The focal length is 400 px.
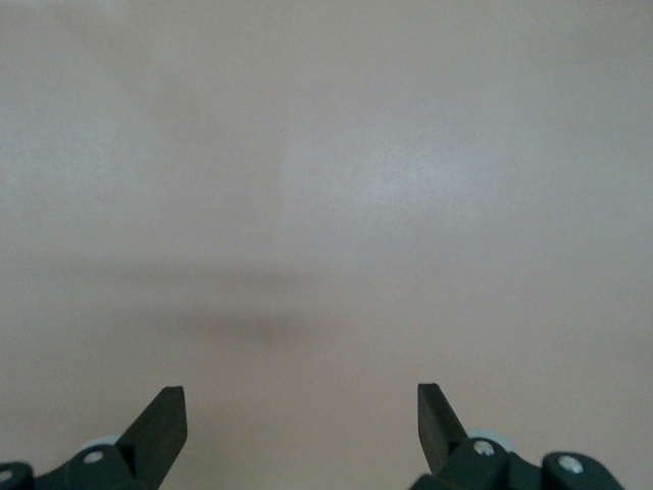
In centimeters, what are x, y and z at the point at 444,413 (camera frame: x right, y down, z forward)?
(3.7, 5.3, 12.5)

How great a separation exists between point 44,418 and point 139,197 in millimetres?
403

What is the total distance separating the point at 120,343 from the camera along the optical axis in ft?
2.10

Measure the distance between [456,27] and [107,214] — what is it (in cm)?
61.4

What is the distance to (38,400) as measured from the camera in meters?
0.65

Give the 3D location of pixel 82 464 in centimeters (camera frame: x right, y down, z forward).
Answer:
(-6.3, 5.6, 10.0)

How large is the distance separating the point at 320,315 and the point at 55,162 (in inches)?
19.11

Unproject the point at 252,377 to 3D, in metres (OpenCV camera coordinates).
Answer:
(-0.125, 0.213, 0.643)

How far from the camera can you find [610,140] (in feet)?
1.97

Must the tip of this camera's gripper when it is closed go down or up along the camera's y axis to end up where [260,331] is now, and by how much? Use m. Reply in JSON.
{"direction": "down", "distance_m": 0.077}

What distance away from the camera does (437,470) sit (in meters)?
0.09

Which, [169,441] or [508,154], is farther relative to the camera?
[508,154]

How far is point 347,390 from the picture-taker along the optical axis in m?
0.64

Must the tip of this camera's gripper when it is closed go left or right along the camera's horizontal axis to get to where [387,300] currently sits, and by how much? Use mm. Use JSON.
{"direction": "right", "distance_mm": 103}

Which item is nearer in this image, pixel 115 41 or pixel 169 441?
pixel 169 441

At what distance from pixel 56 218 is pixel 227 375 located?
0.37 metres

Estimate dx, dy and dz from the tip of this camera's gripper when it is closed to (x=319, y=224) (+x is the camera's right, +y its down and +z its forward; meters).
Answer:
(-0.004, -0.095, 0.457)

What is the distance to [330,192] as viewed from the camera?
0.62 meters

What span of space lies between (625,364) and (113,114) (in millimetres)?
906

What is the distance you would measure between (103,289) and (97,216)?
0.12 meters

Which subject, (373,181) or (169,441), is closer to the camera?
(169,441)

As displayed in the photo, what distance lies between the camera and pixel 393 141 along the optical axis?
1.992 ft

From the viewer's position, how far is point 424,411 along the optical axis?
14.1 cm

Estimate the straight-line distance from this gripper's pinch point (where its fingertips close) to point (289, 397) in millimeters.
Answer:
518

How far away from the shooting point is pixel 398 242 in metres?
0.62
